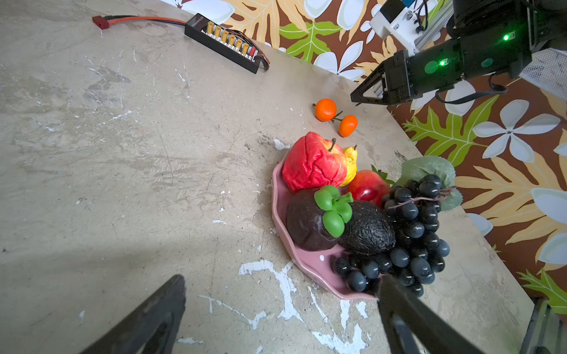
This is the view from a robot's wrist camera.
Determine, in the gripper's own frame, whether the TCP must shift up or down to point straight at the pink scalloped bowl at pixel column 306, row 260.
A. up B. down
B
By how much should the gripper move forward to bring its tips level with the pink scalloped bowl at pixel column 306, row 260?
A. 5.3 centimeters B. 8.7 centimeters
B
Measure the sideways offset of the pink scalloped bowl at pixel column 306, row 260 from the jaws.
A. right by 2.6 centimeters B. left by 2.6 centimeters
A
